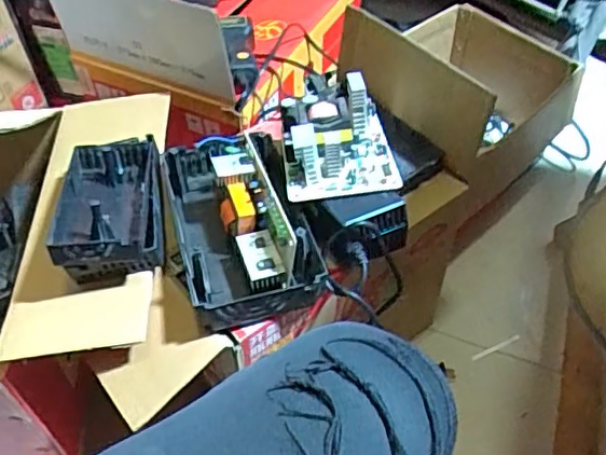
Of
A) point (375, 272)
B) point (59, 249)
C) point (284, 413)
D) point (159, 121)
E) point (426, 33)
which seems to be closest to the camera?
point (284, 413)

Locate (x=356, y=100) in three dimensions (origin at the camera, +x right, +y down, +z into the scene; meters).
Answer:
(0.056, -0.132, 0.661)

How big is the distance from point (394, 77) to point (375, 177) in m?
0.16

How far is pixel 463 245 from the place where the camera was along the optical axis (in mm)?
1005

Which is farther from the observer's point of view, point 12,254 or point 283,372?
point 12,254

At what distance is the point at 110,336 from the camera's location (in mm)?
574

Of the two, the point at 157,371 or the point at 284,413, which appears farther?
the point at 157,371

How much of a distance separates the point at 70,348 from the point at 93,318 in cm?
3.4

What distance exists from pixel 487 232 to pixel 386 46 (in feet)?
1.40

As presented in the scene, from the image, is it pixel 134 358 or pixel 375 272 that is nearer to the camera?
pixel 134 358

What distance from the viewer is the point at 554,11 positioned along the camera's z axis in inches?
37.40

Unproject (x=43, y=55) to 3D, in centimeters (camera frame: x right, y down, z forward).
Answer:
(-43.0, -28.5, 104.8)

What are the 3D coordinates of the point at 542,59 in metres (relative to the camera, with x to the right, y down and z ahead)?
(0.394, -0.275, 1.038)

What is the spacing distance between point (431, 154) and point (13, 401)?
1.643 feet

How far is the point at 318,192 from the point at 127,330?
0.719 feet

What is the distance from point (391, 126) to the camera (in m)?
0.75

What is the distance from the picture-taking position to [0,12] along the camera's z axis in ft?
3.08

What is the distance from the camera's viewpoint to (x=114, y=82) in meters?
0.88

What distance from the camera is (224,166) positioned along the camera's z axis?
0.63m

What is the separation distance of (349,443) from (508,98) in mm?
926

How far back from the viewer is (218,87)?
0.80 m

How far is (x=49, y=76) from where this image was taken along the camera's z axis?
1.04m

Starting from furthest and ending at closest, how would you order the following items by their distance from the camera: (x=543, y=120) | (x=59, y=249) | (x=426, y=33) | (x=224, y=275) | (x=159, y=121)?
1. (x=426, y=33)
2. (x=543, y=120)
3. (x=159, y=121)
4. (x=224, y=275)
5. (x=59, y=249)
